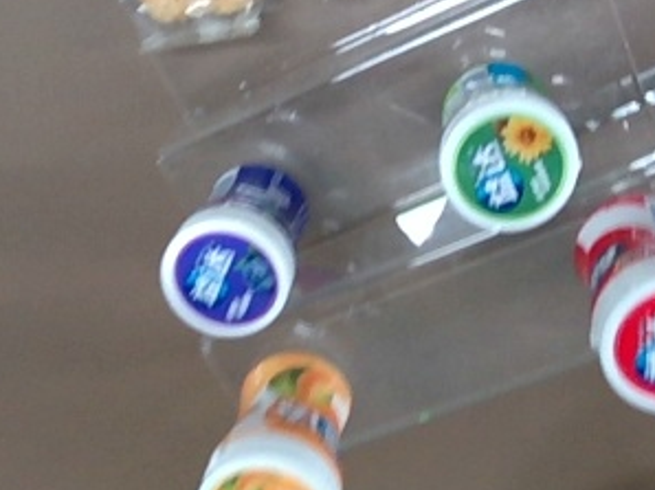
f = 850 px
the spot at (278, 14) vs the spot at (291, 425), which is further away The spot at (278, 14), by depth.
How much further from the lens than the spot at (236, 190) is the spot at (104, 433)? 21.0 cm, approximately.
Straight-line distance, the spot at (31, 255) to the spot at (236, 190)? 22.4 cm
Give me the range from the camera to the spot at (201, 346). Its depth is about 57.6 cm.
